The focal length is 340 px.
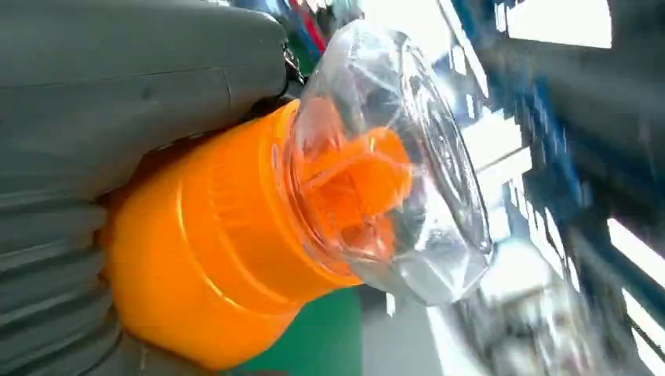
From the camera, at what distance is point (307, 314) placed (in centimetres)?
72.7

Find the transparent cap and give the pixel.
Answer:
(408, 157)
